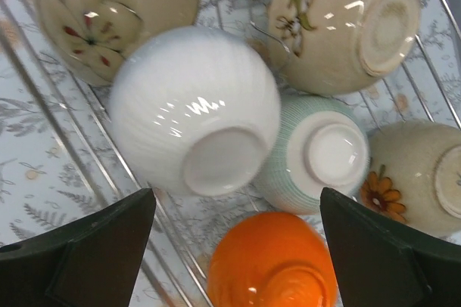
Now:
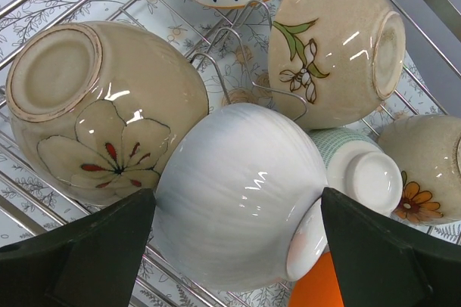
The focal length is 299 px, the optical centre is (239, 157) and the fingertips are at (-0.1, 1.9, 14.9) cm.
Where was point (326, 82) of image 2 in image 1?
[312, 36]
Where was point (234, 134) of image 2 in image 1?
[188, 43]
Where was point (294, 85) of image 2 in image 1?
[285, 33]
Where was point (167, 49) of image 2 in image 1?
out of view
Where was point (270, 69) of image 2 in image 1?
[270, 13]
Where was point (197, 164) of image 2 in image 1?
[147, 58]
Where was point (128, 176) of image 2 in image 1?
[98, 51]
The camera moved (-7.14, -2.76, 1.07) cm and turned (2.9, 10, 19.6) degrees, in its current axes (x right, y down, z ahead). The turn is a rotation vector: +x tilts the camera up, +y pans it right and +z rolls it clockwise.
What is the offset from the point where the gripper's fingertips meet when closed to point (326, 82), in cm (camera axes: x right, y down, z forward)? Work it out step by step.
Same point in image 1: (312, 36)
Lens distortion: small
Without the rotation = (312, 36) rotated by (-2.9, -10, -19.6) degrees = (218, 47)
Parallax in x = 218 − 326 = -108 px
Pixels from centre = 218 − 239 = -21 px
Depth = (focal length × move right − pixels from centre × move ahead) / parallax = (299 × (-7.14) − (-21) × 1.07) / (-108) = (-2134.86 − (-22.47)) / (-108) = -2112.39 / (-108) = 19.6 cm
Right of the camera = (x − centre x) × depth / focal length = (326 − 239) × 19.6 / 299 = 5.7 cm
Down from the camera = (y − centre y) × depth / focal length = (82 − 157) × 19.6 / 299 = -4.9 cm
Offset = (right, down, depth) − fingertips = (5.7, -4.9, 19.6) − (-0.1, 1.9, 14.9) = (5.8, -6.8, 4.7) cm
Between the fingers? no
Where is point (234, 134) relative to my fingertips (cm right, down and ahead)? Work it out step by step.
Same point in image 1: (188, 43)
Lens distortion: small
Without the rotation = (188, 43) rotated by (-2.9, -10, -19.6) degrees = (99, 87)
Parallax in x = 99 − 234 = -135 px
Pixels from centre = 99 − 239 = -140 px
Depth = (focal length × move right − pixels from centre × move ahead) / parallax = (299 × (-7.14) − (-140) × 1.07) / (-135) = (-2134.86 − (-149.8)) / (-135) = -1985.06 / (-135) = 14.7 cm
Right of the camera = (x − centre x) × depth / focal length = (234 − 239) × 14.7 / 299 = -0.2 cm
Down from the camera = (y − centre y) × depth / focal length = (134 − 157) × 14.7 / 299 = -1.1 cm
Offset = (right, down, depth) − fingertips = (-0.2, -1.1, 14.7) − (-0.1, 1.9, 14.9) = (-0.1, -3.0, -0.2) cm
Between the fingers? no
